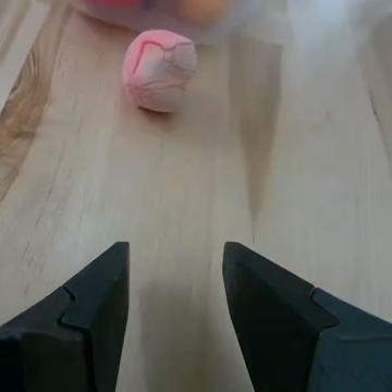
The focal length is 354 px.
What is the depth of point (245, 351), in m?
0.088
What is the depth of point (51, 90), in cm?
14.4
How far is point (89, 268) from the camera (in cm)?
8.4
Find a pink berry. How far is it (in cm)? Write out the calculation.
Pixel: (161, 71)
Edge pixels: (145, 109), (170, 31)
Size in pixels = √((170 − 145)² + (109 − 31)²) = 82 px
Real size ≈ 3.1 cm
Distance = focal length × real size ÷ size in pixels = 354 × 3.1 ÷ 82 = 13.4 cm
